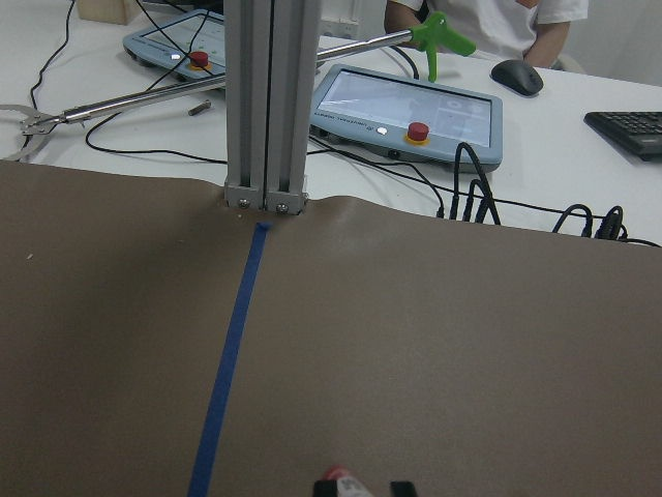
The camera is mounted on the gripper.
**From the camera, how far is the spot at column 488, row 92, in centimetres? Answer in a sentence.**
Seen from the camera, the spot at column 488, row 92 lies at a depth of 91.1 centimetres.

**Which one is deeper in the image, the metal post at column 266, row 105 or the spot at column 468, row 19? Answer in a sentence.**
Of the spot at column 468, row 19 and the metal post at column 266, row 105, the one farther from the camera is the spot at column 468, row 19.

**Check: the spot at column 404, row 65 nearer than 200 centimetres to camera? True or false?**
True.

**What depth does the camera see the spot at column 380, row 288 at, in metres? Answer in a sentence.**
The spot at column 380, row 288 is at a depth of 0.377 metres.

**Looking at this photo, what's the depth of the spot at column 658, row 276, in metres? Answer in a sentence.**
In camera coordinates, the spot at column 658, row 276 has a depth of 0.429 metres.

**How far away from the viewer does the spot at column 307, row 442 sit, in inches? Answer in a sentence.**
The distance between the lens and the spot at column 307, row 442 is 11.1 inches.

